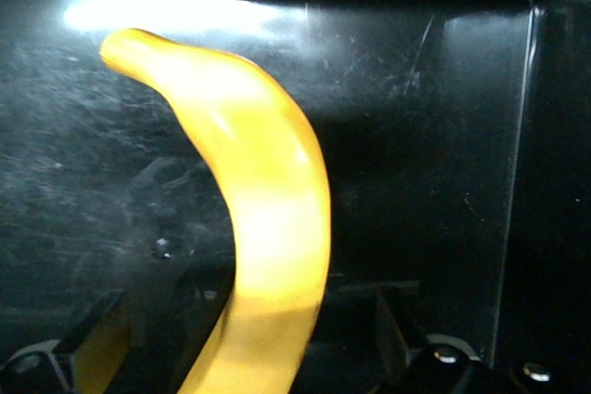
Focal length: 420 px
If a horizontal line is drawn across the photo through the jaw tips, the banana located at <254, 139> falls above it.
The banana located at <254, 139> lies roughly 6.9 cm from the fingertips.
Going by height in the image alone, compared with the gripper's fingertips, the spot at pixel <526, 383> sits lower.
